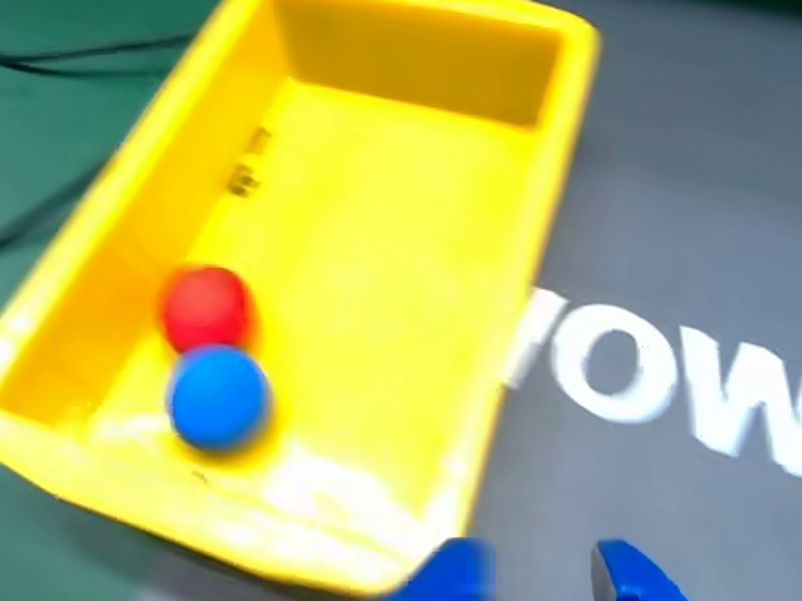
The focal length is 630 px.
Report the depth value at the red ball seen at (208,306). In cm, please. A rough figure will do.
22 centimeters.
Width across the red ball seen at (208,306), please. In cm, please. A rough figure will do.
3 centimeters.
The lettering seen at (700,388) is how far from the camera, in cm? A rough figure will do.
23 centimeters.
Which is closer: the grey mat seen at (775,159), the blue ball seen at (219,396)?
The blue ball.
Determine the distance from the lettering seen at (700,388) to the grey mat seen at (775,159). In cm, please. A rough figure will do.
11 centimeters.
